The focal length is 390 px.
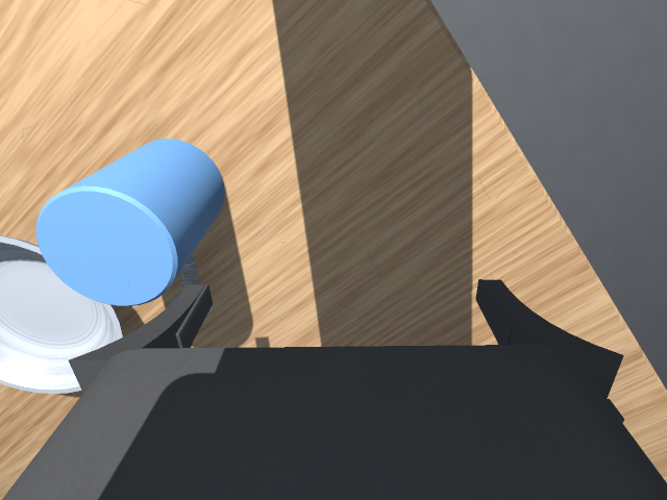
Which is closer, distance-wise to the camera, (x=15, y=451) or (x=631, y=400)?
(x=631, y=400)

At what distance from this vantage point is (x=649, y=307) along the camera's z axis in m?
1.269

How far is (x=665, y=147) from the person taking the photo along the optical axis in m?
1.021

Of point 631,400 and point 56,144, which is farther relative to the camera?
point 631,400

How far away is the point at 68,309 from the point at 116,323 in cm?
3.8

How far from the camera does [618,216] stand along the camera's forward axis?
111.5 centimetres

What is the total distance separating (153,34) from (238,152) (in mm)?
51

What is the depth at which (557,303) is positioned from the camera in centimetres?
20.2

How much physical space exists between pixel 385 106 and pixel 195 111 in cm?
7.6

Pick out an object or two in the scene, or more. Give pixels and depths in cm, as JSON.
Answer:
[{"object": "bowl", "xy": [45, 322], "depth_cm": 20.3}, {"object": "cylinder", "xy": [131, 223], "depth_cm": 11.3}]

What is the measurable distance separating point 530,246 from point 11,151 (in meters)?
0.235

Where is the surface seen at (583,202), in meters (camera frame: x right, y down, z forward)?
(0.702, -0.133, 1.095)

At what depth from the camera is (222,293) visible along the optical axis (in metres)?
0.199

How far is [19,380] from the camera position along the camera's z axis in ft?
0.669

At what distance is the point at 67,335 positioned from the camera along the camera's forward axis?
0.682 ft

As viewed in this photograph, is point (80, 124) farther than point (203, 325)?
No

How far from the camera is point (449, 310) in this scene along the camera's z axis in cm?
20.4

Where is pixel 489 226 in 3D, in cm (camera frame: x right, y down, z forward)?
(7.2, -1.1, 18.1)
